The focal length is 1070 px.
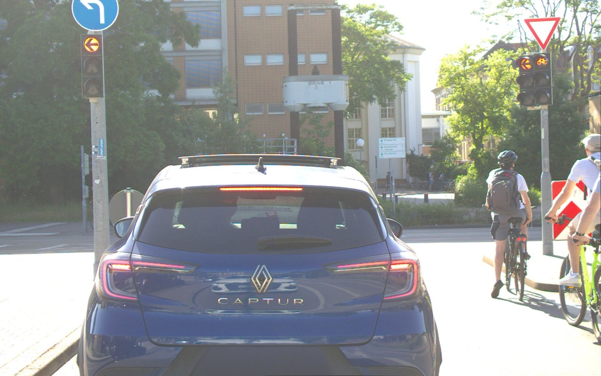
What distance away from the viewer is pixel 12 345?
8.90 metres

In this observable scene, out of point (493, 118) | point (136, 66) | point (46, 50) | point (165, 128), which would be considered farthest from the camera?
point (493, 118)

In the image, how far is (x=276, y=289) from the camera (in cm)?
479

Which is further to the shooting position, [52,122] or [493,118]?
[493,118]

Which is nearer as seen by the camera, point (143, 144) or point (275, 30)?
point (143, 144)

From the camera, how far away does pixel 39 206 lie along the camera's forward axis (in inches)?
2134

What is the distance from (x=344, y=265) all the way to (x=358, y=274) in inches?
3.1

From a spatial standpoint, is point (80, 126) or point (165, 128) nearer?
point (80, 126)

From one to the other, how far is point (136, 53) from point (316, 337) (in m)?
50.7

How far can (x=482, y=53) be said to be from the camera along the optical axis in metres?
70.8

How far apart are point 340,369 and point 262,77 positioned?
7512 cm

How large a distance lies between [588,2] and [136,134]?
29.6m

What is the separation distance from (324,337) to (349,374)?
0.66ft

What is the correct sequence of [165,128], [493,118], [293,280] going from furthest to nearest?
[493,118]
[165,128]
[293,280]

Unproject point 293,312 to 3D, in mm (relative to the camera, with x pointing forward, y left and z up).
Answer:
(4855, 23, -578)

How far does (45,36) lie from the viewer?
50.0 meters

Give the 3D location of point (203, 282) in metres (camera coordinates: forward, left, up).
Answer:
(4.85, 0.43, -0.44)

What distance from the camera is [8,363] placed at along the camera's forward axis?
26.5 feet

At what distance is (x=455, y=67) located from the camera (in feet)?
260

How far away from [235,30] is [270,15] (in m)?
2.87

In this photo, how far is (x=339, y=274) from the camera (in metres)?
4.93

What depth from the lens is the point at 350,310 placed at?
489 centimetres

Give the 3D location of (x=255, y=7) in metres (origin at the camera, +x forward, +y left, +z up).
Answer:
(79.92, 3.18, 13.09)
